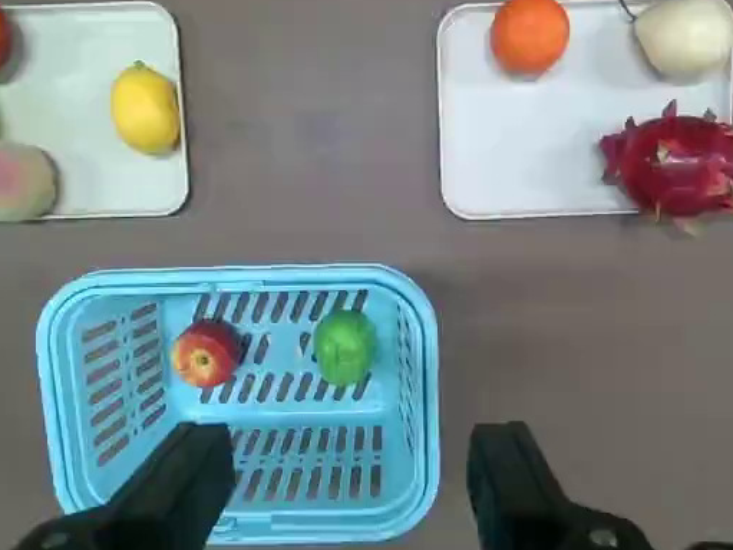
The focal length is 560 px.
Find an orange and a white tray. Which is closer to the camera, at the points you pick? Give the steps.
Orange: at (531, 28), depth: about 50.3 cm
White tray: at (518, 138), depth: about 58.6 cm
Comparison: 50.3 < 58.6
Closer to the camera: orange
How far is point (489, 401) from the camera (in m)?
0.628
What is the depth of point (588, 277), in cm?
60.7
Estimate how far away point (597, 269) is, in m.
0.606
